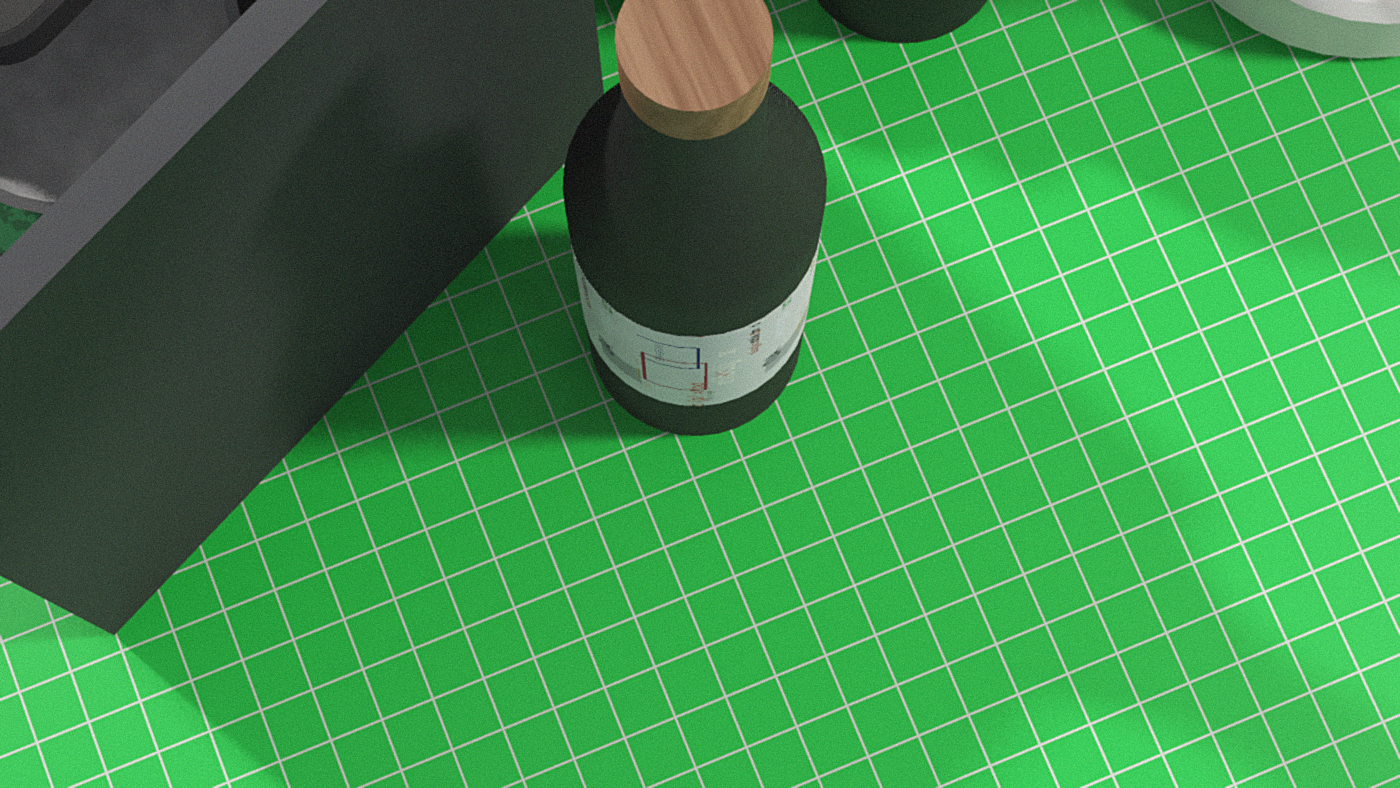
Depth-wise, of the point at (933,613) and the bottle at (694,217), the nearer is the bottle at (694,217).
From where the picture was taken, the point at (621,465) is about 68.2 centimetres away.
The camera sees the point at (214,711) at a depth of 66.8 centimetres.
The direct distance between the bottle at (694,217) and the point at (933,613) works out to 19.4 centimetres.
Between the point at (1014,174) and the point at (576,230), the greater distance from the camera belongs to the point at (1014,174).
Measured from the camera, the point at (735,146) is 49.1 centimetres away.
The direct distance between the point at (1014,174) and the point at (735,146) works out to 22.6 centimetres.
